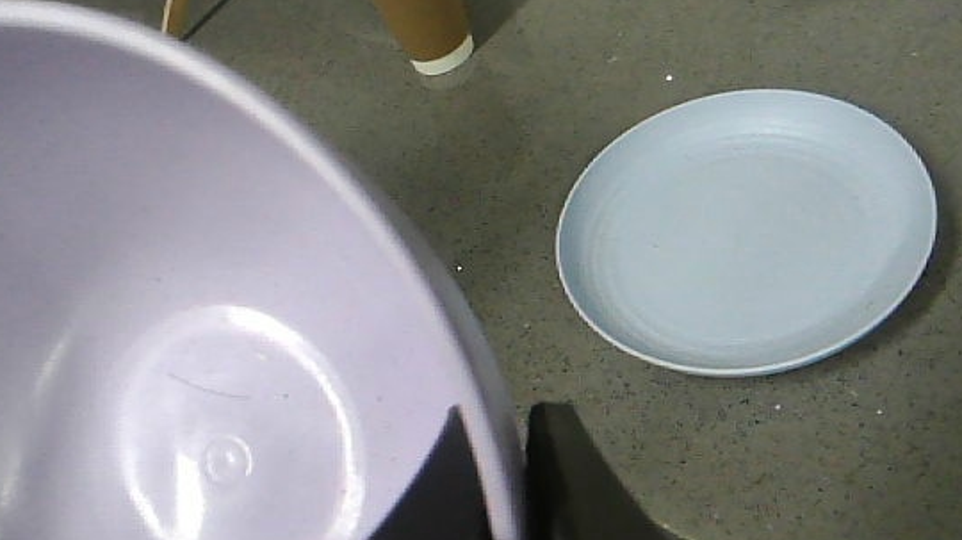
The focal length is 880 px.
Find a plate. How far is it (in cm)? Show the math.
Location: (756, 223)
Edge pixels: (558, 232), (934, 232)
Apparent size = 934 - 558 = 376 px
Real size: about 21.6 cm
Distance from the camera = focal length * real size / apparent size = 880 * 21.6 / 376 = 50.6 cm
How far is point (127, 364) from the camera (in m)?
0.16
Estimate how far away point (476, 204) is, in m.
0.65
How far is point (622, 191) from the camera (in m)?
0.59
